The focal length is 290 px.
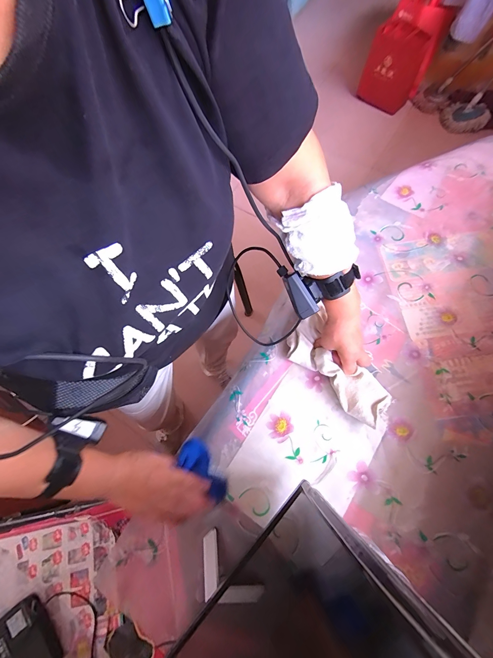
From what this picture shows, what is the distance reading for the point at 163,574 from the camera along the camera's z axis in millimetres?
436

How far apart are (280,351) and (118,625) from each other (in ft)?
1.566

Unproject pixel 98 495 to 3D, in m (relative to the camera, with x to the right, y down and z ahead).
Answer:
(-0.213, 0.240, 0.411)

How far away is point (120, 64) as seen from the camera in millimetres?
157

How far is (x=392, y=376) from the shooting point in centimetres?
51.8

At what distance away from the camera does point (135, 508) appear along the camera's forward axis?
423 mm

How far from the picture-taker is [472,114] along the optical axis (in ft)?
5.661

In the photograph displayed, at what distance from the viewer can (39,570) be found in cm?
44.6

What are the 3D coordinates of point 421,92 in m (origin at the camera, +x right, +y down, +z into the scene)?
(1.121, -1.520, 1.836)

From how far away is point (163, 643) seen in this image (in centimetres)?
40.0

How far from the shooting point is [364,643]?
38.9 cm

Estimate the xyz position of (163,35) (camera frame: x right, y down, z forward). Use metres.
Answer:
(-0.047, -0.168, 0.163)

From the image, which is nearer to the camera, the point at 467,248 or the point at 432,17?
the point at 467,248

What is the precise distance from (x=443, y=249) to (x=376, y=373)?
1.050 feet

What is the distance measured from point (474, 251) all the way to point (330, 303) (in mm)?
406

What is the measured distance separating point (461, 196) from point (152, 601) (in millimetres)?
964

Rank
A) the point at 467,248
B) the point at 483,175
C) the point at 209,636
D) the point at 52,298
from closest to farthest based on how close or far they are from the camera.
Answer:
the point at 52,298, the point at 209,636, the point at 467,248, the point at 483,175

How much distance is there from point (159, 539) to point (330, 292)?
1.527 feet

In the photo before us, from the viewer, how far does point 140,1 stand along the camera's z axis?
0.149 metres

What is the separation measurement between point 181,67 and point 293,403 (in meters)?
0.458

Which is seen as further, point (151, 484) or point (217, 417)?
point (217, 417)

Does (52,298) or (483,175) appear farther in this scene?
(483,175)

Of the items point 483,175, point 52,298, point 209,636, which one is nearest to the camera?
point 52,298
